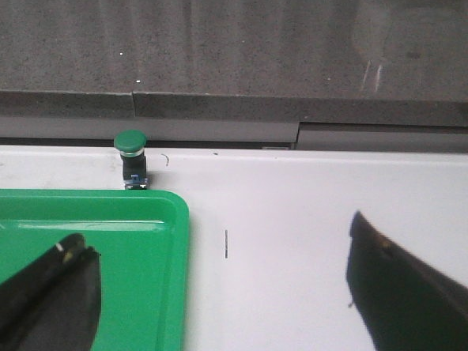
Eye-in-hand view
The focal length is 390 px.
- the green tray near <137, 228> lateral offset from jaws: left: 92 mm
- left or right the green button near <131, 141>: left
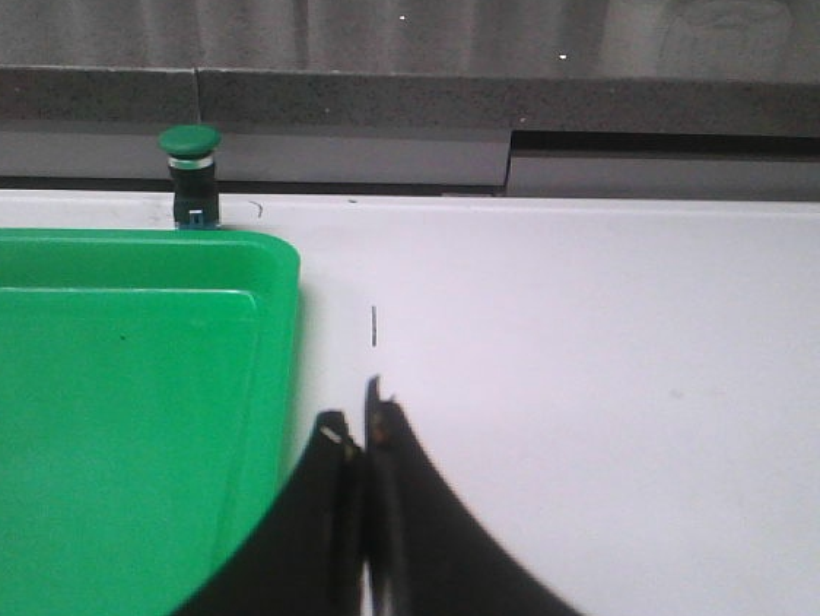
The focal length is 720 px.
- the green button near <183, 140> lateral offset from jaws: left: 107 mm
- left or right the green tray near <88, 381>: left
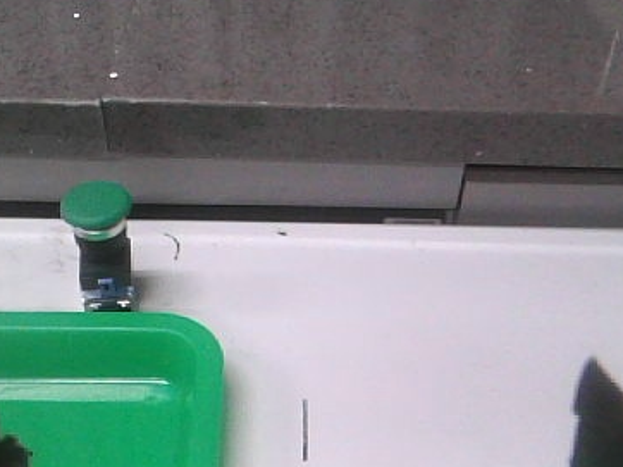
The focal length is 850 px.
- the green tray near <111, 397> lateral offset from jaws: left: 92 mm
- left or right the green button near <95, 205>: left
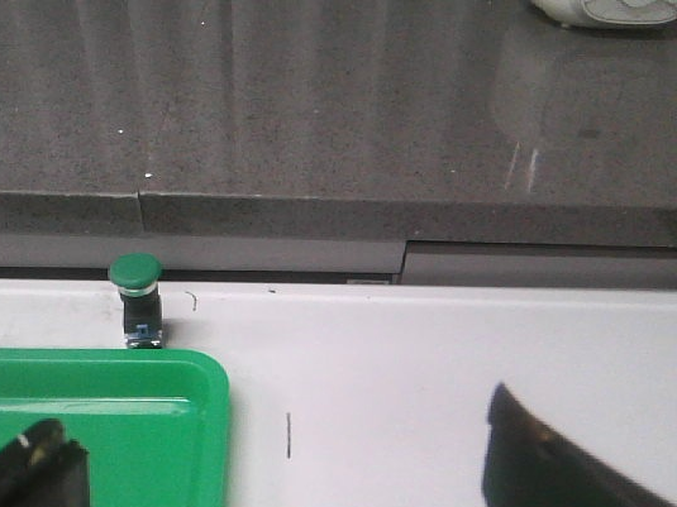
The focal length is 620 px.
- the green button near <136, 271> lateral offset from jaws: left: 102 mm
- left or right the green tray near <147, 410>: left
